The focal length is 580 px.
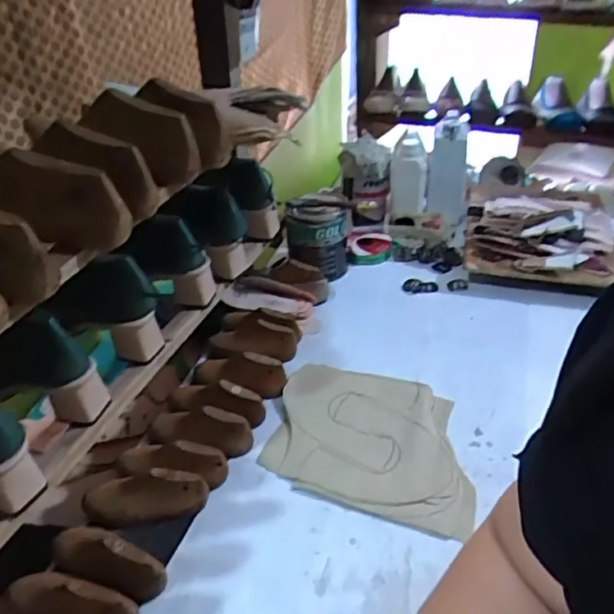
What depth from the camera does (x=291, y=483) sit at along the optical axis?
0.694 m

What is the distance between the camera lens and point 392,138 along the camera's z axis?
150.6 cm

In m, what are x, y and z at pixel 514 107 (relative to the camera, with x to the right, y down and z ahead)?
(0.485, -0.468, 1.367)

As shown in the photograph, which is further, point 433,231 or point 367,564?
point 433,231

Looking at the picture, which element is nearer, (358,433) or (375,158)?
(358,433)

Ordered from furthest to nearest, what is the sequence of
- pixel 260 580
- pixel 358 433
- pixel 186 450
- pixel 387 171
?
1. pixel 387 171
2. pixel 358 433
3. pixel 186 450
4. pixel 260 580

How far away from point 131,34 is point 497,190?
78.6 cm

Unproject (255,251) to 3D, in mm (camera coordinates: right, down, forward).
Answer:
(-84, -91, 956)

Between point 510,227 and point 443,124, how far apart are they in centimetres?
25.5

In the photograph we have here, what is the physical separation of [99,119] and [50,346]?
26.1 centimetres

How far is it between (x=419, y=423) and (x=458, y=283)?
339 mm

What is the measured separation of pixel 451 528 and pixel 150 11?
3.460 ft

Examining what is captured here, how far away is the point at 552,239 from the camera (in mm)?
998

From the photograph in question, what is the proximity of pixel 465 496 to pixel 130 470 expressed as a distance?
0.395 m

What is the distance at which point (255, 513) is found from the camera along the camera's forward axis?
2.177 feet

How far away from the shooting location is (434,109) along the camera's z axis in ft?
4.719

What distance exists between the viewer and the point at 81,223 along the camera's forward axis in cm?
56.0

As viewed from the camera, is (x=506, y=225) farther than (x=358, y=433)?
Yes

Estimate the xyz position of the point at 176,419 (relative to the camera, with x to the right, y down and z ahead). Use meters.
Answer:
(-0.167, 0.143, 0.740)

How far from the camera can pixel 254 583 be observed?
598 mm

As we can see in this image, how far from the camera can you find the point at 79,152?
585 mm

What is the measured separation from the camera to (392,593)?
22.96 inches

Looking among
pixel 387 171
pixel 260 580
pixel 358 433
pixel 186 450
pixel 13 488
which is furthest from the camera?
pixel 387 171
